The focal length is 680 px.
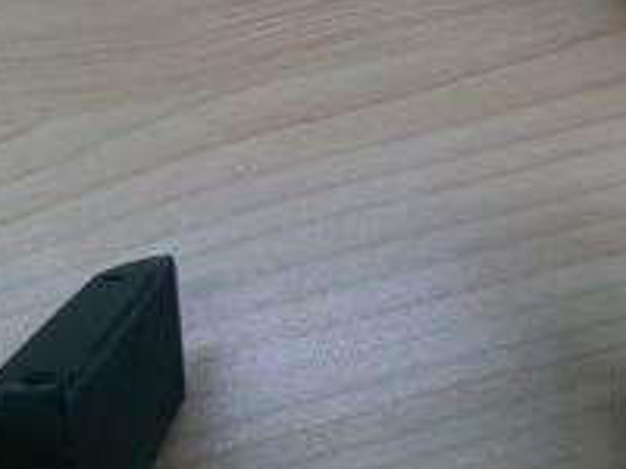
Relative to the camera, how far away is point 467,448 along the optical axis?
106 millimetres

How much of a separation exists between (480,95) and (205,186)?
5.9 cm

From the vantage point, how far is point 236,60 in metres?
0.15

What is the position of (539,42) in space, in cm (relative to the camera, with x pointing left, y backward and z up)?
(-4.9, -14.7, 4.2)

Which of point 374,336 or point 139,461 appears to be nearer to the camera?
point 139,461

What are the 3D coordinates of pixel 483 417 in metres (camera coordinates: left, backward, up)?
(-0.028, -0.108, -0.030)

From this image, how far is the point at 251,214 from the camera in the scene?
0.418 ft

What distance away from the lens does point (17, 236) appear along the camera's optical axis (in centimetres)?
12.6

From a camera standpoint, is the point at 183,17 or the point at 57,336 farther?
the point at 183,17

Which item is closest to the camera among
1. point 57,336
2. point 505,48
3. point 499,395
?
point 57,336

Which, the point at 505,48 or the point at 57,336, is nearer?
the point at 57,336

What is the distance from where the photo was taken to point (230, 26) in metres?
0.15

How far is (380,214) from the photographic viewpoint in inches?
4.98

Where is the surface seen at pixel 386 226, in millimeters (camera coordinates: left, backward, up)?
(-14, -125, 1)

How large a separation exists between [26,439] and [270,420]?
0.166ft

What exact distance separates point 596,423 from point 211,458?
0.06 metres

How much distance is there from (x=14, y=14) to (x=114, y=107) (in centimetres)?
3.7

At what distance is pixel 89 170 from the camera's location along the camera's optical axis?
13.3cm

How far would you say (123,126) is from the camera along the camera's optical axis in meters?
0.14

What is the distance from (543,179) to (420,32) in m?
0.04

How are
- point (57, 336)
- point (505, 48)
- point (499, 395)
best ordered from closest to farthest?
1. point (57, 336)
2. point (499, 395)
3. point (505, 48)

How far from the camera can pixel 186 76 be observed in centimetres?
14.4
